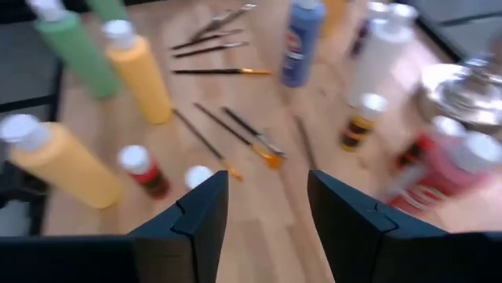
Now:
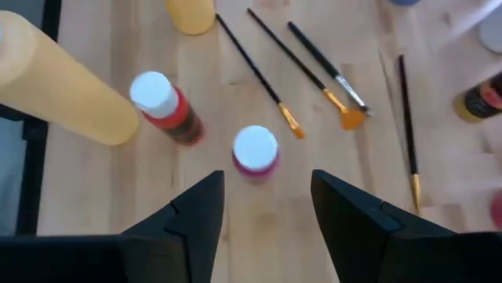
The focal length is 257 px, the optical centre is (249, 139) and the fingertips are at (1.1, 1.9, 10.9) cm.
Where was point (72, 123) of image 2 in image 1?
[78, 187]
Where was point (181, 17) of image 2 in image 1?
[148, 113]
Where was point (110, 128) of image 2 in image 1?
[101, 191]
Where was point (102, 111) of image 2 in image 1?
[97, 177]
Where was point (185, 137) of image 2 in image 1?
[158, 189]
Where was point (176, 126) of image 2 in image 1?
[151, 180]
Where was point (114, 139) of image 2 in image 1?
[103, 202]
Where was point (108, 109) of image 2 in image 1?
[101, 176]
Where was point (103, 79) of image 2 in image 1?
[96, 159]
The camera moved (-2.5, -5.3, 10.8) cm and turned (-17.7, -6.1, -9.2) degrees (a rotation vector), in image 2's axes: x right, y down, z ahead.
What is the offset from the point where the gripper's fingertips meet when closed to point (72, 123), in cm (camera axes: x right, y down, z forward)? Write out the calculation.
In image 1: (78, 187)
Lens distortion: small
With the camera's turn undone = (78, 187) rotated by (17.7, 6.1, 9.2) degrees = (115, 82)
Disparity in x = 115 − 72 = 43 px
Pixels from centre = 115 − 249 = -134 px
Depth = (focal length × move right − pixels from centre × move ahead) ÷ disparity = (257 × (-2.5) − (-134) × 10.8) ÷ 43 = (-642.5 − (-1447.2)) ÷ 43 = 804.7 ÷ 43 = 18.7 cm
Right of the camera ≈ -13.1 cm
Down from the camera ≈ -1.2 cm
Offset = (right, down, depth) − fingertips = (-13.1, -1.2, 18.7) − (1.1, 1.9, 10.9) = (-14.2, -3.1, 7.8) cm
Between the fingers? no
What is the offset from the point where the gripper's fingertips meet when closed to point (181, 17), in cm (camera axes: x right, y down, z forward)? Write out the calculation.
In image 1: (148, 113)
Lens distortion: small
With the camera's turn undone = (148, 113) rotated by (17.7, 6.1, 9.2) degrees = (183, 15)
Disparity in x = 183 − 181 = 2 px, too small to triangulate
Depth by eye ≈ 26.2 cm
Right of the camera = (x − centre x) × depth ÷ focal length = (181 − 249) × 26.2 ÷ 257 = -6.9 cm
Down from the camera = (y − centre y) × depth ÷ focal length = (17 − 139) × 26.2 ÷ 257 = -12.4 cm
Offset = (right, down, depth) − fingertips = (-6.9, -12.4, 26.2) − (1.1, 1.9, 10.9) = (-8.0, -14.3, 15.3) cm
Between the fingers? no
